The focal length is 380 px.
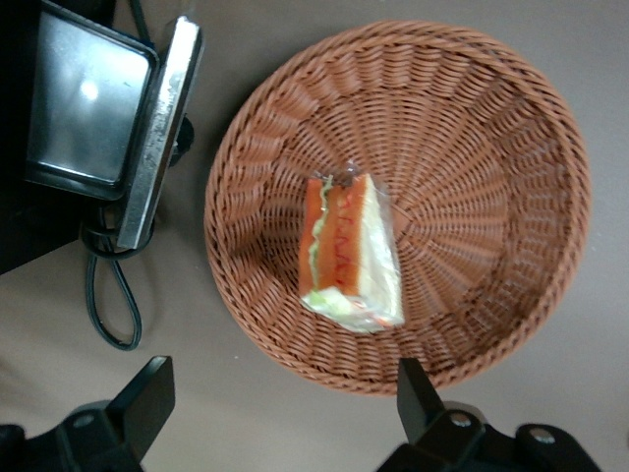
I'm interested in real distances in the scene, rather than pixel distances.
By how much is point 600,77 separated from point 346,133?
8.50 inches

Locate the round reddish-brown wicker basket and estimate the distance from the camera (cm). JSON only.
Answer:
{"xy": [491, 147], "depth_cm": 31.4}

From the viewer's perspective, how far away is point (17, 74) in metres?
0.217

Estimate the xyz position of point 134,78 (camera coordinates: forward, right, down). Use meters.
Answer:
(0.257, -0.124, -0.111)

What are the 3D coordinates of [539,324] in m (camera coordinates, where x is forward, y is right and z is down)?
(0.310, 0.182, 0.068)

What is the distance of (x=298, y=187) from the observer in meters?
0.320

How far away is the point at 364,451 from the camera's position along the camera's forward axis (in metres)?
0.418

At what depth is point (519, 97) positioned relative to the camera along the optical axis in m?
0.270

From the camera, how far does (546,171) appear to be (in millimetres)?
291

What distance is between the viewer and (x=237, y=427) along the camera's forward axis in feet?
1.332

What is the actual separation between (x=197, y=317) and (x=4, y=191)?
0.617ft

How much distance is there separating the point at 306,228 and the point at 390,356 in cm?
15.5

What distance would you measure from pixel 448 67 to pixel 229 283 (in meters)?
0.229

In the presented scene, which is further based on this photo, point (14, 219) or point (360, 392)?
point (360, 392)

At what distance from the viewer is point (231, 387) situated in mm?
392

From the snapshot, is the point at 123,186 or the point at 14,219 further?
the point at 123,186

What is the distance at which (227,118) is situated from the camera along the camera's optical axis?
0.317 m
